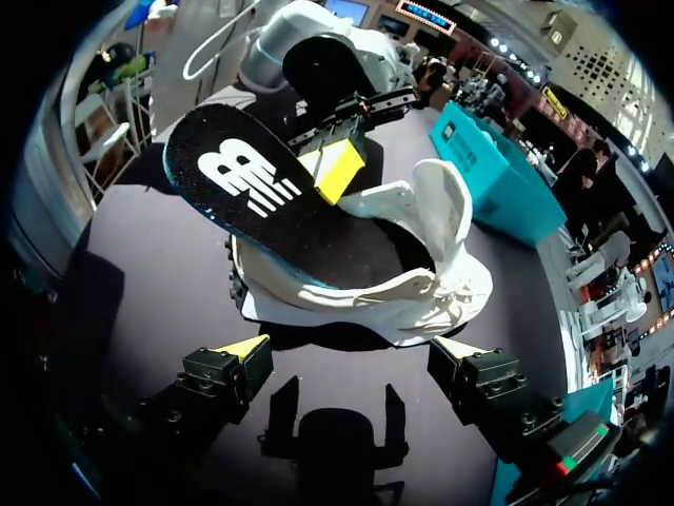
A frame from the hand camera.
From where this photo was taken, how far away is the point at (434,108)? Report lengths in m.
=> About 4.03 meters
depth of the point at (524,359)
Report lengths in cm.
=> About 26 centimeters
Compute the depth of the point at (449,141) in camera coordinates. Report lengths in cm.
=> About 48 centimeters
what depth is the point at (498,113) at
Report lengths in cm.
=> About 255 centimeters
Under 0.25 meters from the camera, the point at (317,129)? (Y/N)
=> Y
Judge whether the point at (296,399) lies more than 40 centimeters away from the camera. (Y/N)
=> N
